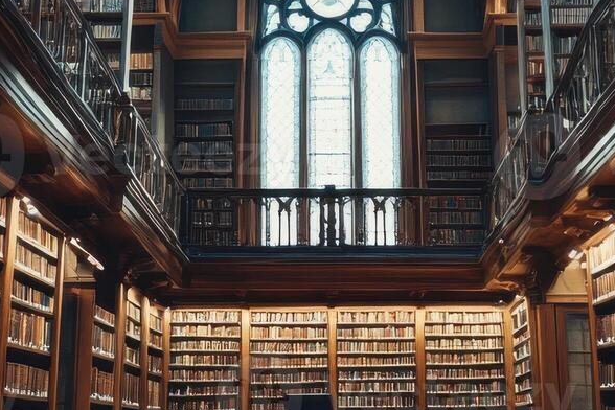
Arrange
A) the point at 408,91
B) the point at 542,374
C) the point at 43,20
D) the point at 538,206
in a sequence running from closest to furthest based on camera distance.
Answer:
the point at 43,20, the point at 538,206, the point at 542,374, the point at 408,91

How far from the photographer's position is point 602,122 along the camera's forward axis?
19.4 feet

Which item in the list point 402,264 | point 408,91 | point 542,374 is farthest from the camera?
point 408,91

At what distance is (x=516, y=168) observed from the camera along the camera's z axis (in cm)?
930

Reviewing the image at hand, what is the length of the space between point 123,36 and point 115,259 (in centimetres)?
184

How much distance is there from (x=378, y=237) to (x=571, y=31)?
4237 mm

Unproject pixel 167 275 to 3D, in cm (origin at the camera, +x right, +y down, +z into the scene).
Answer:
(-134, 68, 987)

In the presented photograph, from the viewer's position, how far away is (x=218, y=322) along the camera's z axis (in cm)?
1115

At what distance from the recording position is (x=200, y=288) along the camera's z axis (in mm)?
10842

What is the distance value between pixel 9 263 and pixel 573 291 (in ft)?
16.8

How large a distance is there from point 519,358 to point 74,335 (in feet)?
15.9

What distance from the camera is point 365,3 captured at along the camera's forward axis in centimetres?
1422

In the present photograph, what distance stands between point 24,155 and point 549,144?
4.09m

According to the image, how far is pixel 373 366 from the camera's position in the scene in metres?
11.0

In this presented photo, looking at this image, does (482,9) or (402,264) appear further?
(482,9)

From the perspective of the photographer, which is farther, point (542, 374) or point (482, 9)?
point (482, 9)

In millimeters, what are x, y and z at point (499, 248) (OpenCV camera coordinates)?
(1801, 406, 9506)

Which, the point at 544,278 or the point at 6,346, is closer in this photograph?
the point at 6,346

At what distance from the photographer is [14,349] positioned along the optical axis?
645cm

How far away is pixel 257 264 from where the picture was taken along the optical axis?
423 inches

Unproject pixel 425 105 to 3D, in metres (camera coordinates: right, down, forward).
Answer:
(1.56, -1.32, 13.39)

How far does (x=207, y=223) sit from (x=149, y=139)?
10.4ft

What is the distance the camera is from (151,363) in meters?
10.3
